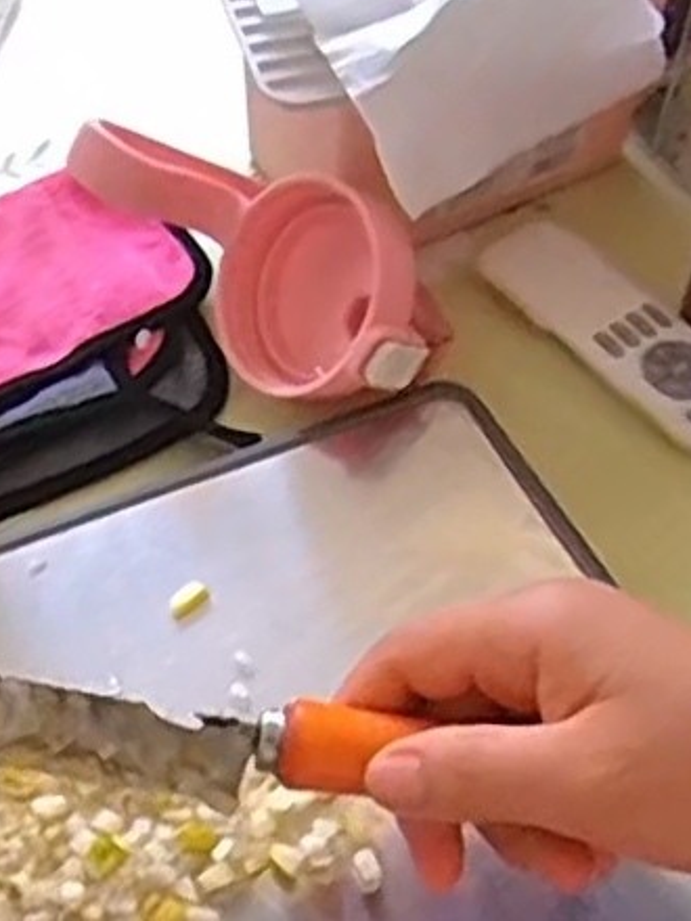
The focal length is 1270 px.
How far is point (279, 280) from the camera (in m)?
0.478
